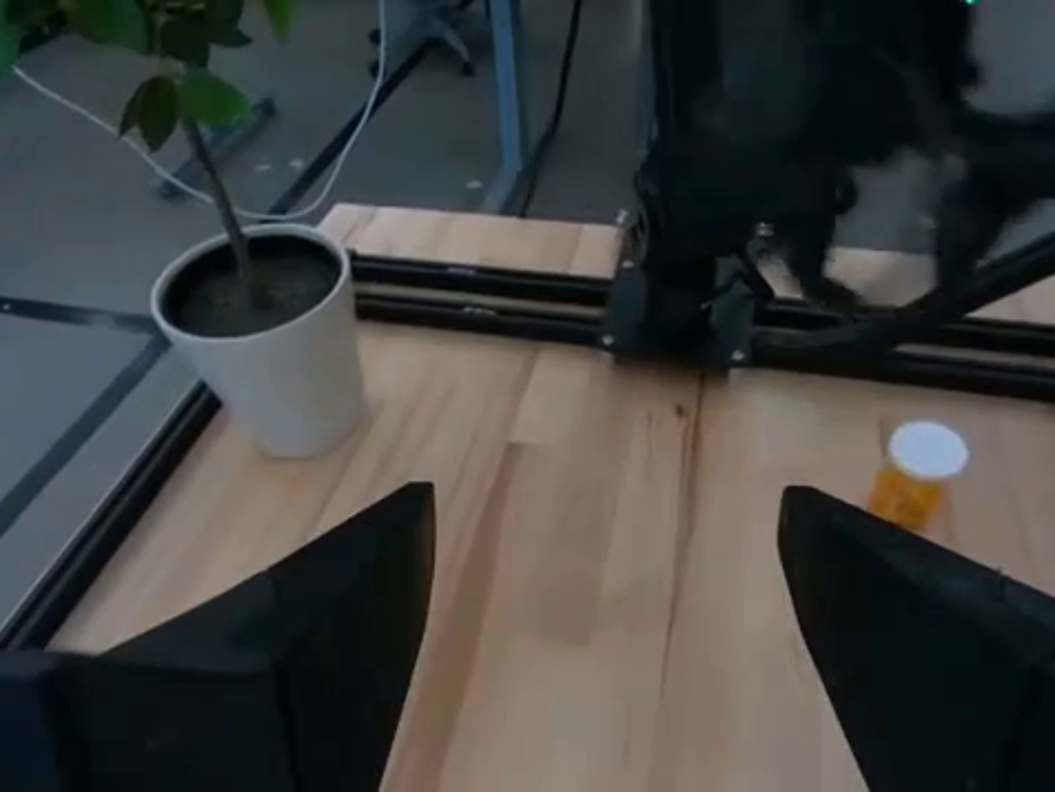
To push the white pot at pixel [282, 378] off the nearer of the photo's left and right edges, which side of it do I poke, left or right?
right
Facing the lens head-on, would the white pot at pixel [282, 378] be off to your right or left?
right
